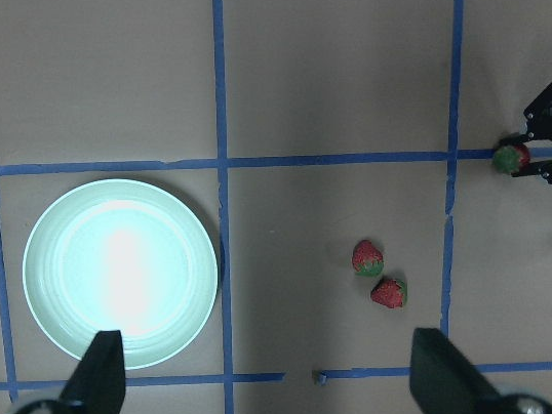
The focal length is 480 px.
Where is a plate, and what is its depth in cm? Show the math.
Location: (119, 256)
Edge pixels: (25, 253), (216, 291)
Size in pixels = sqrt((216 - 25)^2 + (291 - 253)^2) = 195 px
True size ≈ 19.7 cm
Depth = focal length * true size / size in pixels = 480 * 19.7 / 195 = 48.5 cm
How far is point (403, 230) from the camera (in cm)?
50.7
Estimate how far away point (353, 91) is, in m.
0.483
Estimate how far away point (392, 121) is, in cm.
48.9
